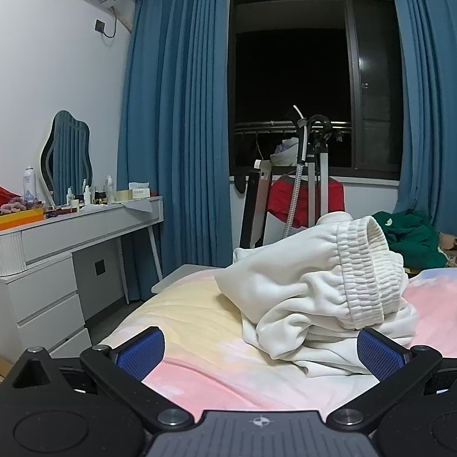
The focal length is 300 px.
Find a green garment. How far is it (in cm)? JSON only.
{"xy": [409, 231], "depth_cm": 142.0}
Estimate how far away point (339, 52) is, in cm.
173.7
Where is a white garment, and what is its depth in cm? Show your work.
Location: (306, 292)
Endpoints: (296, 234), (349, 374)
Size in the image = sqrt((349 - 296)^2 + (374 - 234)^2) = 150 px
Physical size ≈ 22.2 cm
Depth = focal length * physical size / size in the image = 300 * 22.2 / 150 = 44.4 cm
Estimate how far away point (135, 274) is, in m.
2.151
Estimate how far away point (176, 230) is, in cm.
206.0
